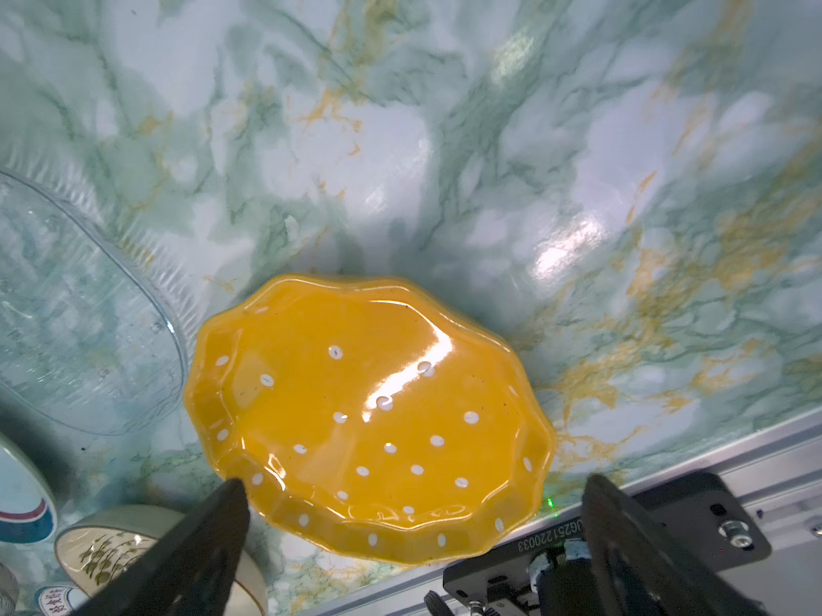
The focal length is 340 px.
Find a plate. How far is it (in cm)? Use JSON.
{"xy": [359, 403], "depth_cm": 19.1}
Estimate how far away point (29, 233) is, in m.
0.180
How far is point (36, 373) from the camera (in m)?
0.230
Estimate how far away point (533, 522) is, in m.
0.230
